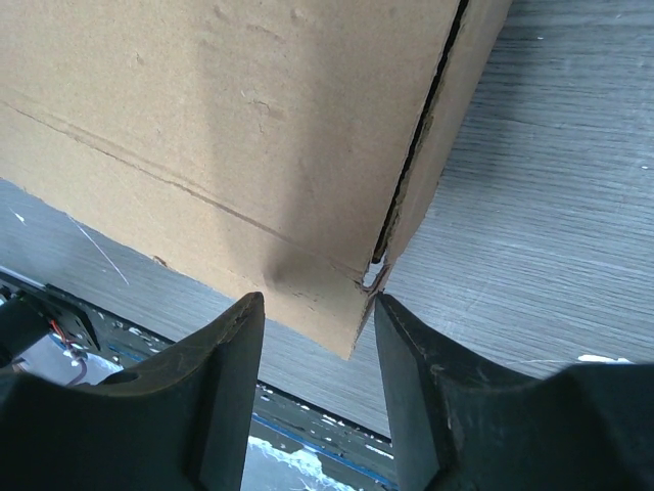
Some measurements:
[request] whats the distance to the cardboard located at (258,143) from the gripper fingers
Give it in centimeters. Digits only.
[reply] 6.2
